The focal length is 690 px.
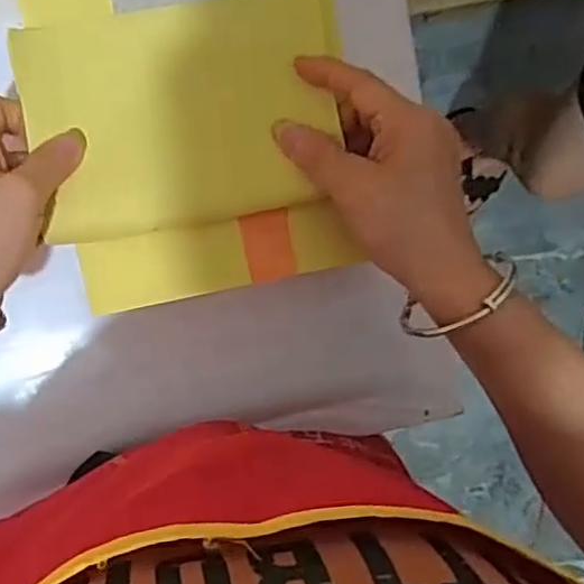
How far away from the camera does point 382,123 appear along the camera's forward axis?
340 mm

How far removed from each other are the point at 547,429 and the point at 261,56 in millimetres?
233

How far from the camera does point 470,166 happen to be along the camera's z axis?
139.9 cm

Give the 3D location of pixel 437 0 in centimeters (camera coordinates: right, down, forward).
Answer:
(24.6, -52.1, 133.9)

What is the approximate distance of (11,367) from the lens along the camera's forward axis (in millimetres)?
419

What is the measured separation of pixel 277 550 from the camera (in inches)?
8.01

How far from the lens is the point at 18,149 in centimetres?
33.6

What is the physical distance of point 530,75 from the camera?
57.12 inches

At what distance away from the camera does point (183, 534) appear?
20.0cm

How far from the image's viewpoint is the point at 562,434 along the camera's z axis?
346 millimetres

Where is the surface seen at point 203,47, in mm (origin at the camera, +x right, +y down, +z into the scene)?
(-50, -128, 370)

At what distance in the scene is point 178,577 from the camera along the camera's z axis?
193 mm

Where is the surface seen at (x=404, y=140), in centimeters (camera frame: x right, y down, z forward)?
(4.8, -6.9, 33.8)
